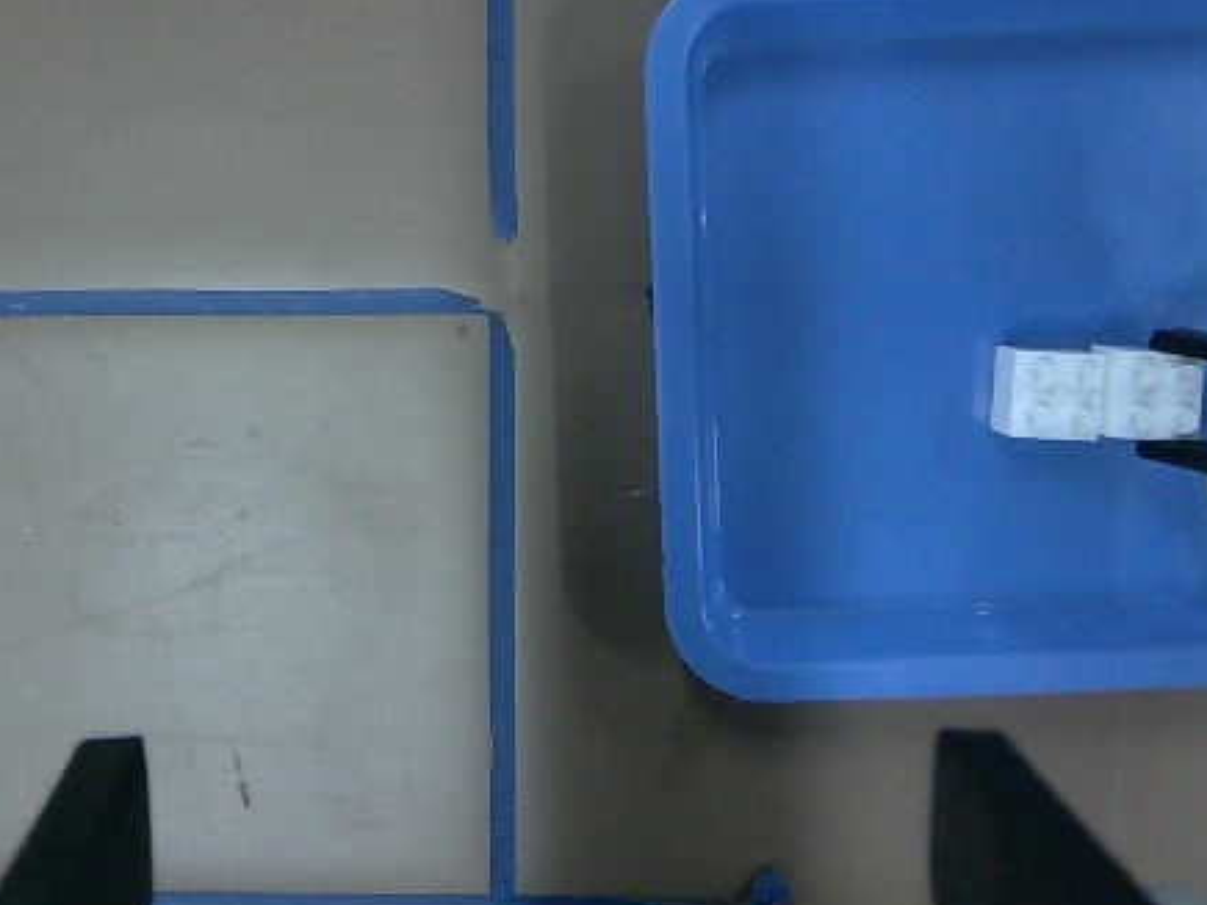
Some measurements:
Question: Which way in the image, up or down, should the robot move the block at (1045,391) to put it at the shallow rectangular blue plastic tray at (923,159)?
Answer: Up.

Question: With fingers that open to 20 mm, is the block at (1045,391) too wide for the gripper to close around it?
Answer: Yes.

